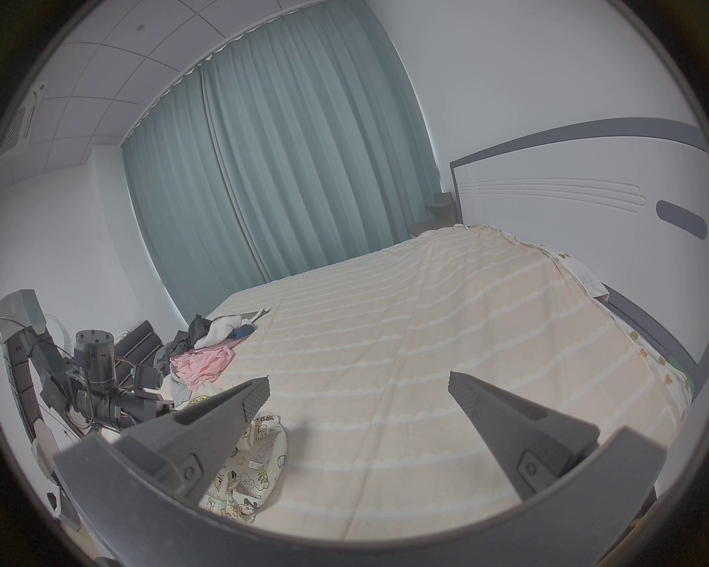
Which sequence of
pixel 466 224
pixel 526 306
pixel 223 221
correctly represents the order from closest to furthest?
pixel 526 306 < pixel 466 224 < pixel 223 221

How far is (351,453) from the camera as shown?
0.258 meters

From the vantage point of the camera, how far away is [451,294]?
510 millimetres

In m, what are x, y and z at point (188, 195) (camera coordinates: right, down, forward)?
(-1.646, -0.874, 1.421)

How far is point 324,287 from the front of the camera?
1011 millimetres

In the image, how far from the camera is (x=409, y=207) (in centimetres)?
154.4

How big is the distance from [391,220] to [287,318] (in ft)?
3.935

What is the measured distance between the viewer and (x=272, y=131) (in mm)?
1224

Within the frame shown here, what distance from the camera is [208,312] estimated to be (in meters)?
1.964

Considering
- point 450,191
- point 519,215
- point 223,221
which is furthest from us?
point 223,221

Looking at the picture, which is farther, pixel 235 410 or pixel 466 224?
pixel 466 224

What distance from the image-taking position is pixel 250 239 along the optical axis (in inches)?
63.27

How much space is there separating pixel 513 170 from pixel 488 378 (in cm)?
78.1

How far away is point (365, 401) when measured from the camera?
349 mm

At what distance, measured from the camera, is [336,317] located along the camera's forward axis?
69.0 cm

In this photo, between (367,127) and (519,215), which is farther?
(367,127)

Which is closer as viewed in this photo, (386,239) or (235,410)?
(235,410)

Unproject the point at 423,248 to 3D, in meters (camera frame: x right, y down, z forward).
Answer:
(0.317, -0.160, 0.841)

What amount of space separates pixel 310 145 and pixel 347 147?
0.961 feet

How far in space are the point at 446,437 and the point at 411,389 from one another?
0.116m

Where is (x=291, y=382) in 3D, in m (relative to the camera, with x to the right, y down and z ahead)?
(-0.164, 0.258, 0.451)

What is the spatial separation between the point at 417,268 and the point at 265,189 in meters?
1.416

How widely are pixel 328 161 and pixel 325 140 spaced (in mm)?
170
